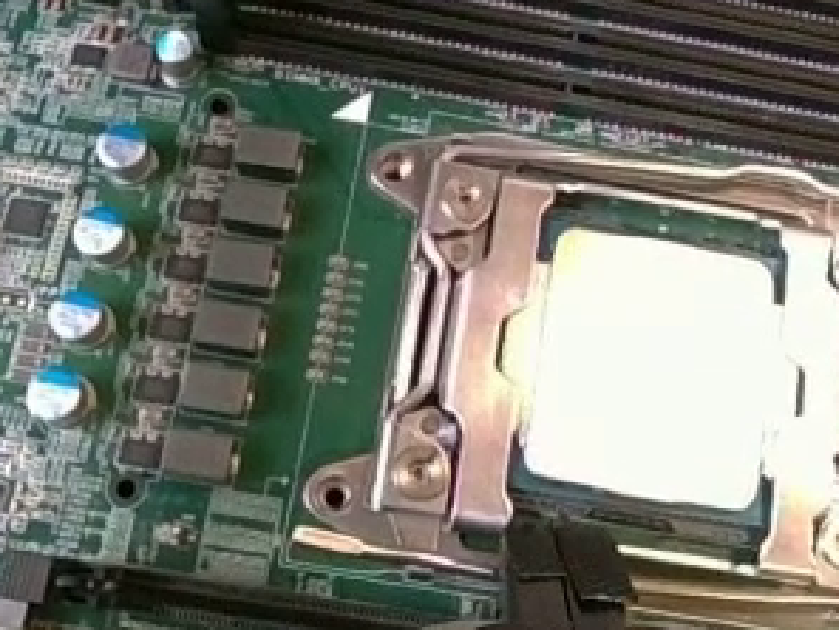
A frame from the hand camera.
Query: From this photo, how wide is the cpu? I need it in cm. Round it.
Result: 4 centimetres
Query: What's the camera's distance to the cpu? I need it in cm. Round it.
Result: 18 centimetres
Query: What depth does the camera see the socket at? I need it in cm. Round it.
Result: 18 centimetres
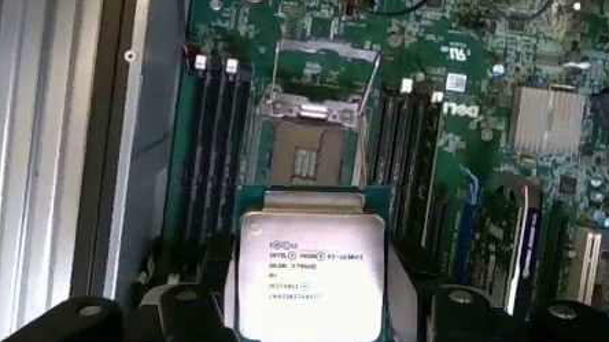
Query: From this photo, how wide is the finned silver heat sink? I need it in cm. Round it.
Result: 5 centimetres
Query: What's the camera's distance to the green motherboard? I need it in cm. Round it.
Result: 37 centimetres
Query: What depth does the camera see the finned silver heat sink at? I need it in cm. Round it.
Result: 36 centimetres
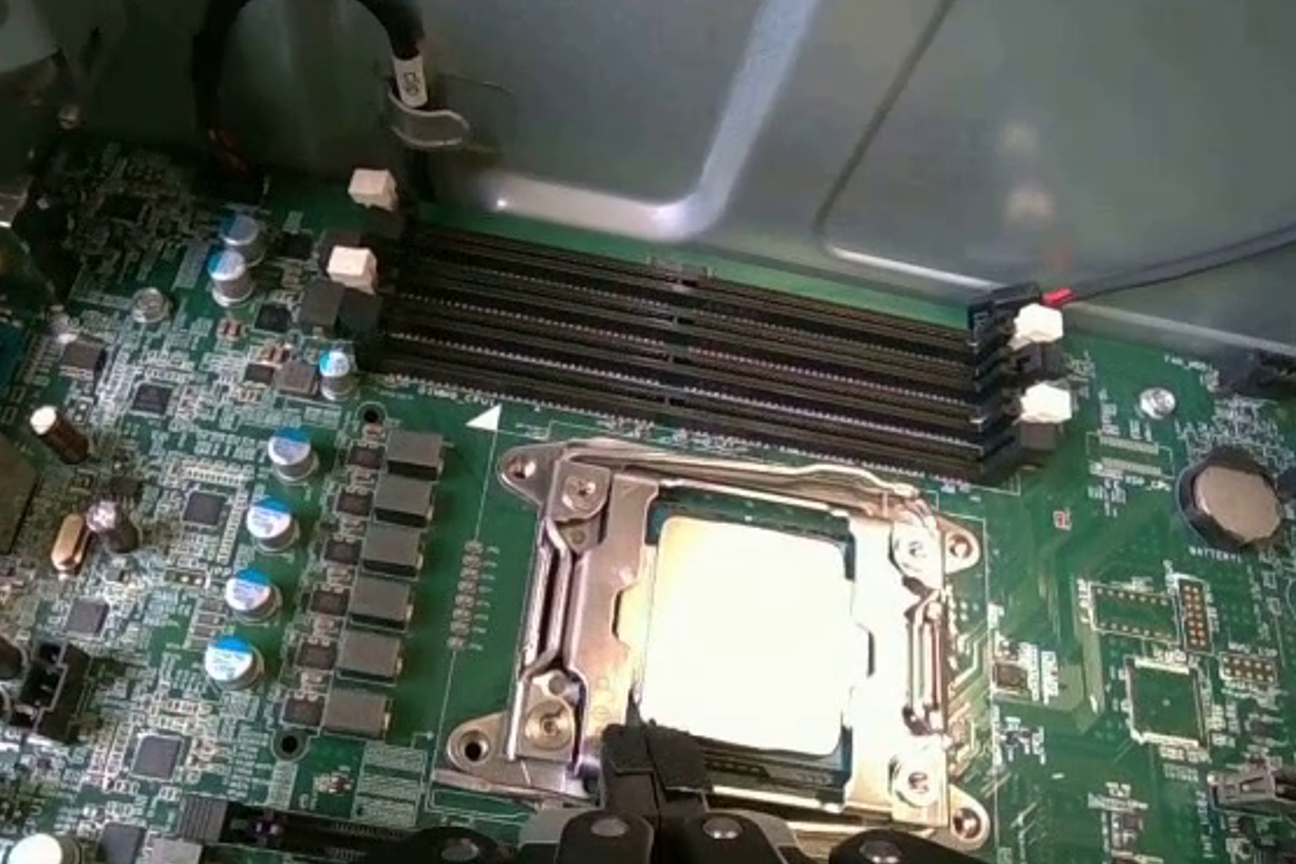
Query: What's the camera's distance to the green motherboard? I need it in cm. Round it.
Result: 17 centimetres
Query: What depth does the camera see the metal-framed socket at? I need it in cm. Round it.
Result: 17 centimetres
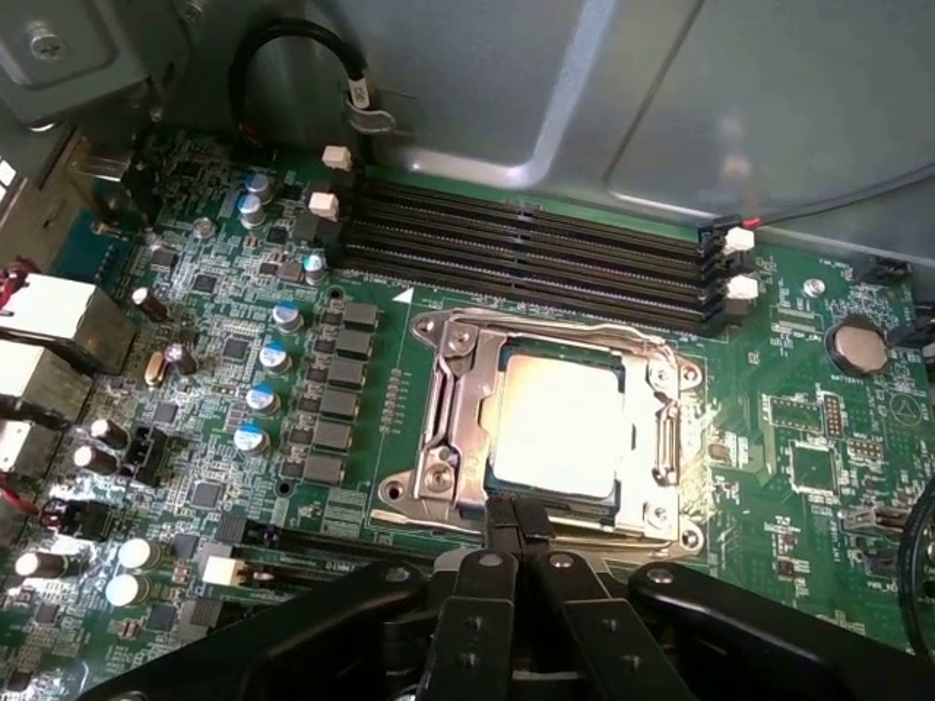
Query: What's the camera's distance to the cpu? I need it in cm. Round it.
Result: 18 centimetres
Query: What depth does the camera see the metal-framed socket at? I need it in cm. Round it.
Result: 18 centimetres
